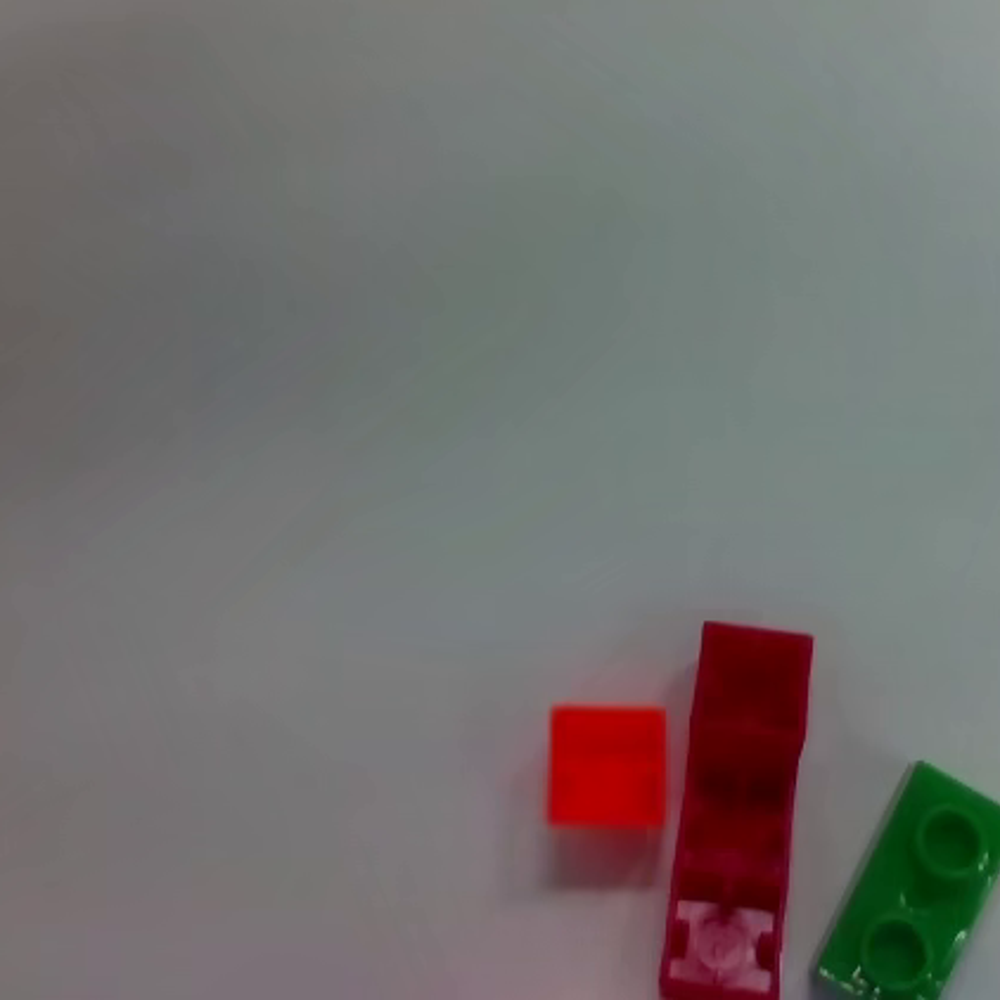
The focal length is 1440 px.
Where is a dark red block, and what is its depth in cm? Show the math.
Position in the image: (742, 799)
Edge pixels: (680, 809), (793, 821)
Size in the image = √((793 − 680)² + (821 − 809)²) = 114 px
Physical size ≈ 1.5 cm
Depth = focal length × physical size ÷ size in the image = 1440 × 1.5 ÷ 114 = 18.9 cm
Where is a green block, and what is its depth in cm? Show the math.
Position in the image: (925, 906)
Edge pixels: (860, 869), (973, 924)
Size in the image = √((973 − 860)² + (924 − 869)²) = 126 px
Physical size ≈ 1.6 cm
Depth = focal length × physical size ÷ size in the image = 1440 × 1.6 ÷ 126 = 18.3 cm
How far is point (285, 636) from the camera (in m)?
0.21
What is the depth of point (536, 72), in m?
0.23
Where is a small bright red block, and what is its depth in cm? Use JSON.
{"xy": [605, 764], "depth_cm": 19.5}
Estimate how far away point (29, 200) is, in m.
0.23
